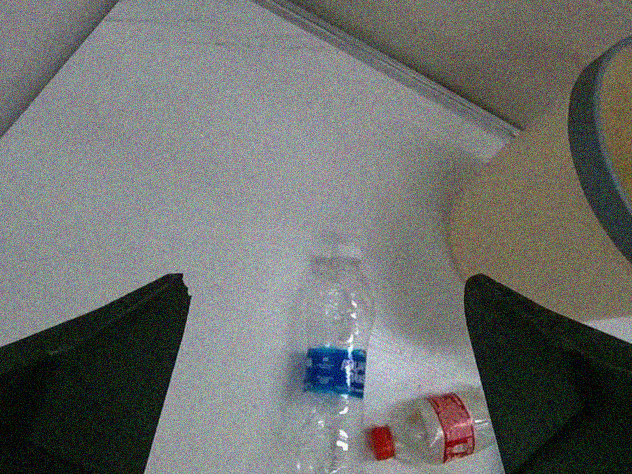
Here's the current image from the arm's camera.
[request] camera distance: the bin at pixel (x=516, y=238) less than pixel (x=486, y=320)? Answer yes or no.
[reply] no
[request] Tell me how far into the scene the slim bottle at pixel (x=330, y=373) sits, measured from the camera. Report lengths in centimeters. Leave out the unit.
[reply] 41.0
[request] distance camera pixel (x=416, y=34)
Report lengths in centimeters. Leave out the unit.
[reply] 58.8
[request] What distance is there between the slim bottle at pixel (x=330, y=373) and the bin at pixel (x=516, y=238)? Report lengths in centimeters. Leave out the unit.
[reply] 21.3
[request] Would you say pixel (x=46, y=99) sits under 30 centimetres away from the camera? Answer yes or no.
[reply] no
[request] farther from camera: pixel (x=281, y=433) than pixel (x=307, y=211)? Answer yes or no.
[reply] no
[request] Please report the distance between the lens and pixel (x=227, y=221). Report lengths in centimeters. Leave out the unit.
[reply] 48.5
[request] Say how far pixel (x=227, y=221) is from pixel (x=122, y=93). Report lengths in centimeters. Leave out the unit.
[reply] 17.8
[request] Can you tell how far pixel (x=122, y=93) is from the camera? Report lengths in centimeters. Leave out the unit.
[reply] 49.8
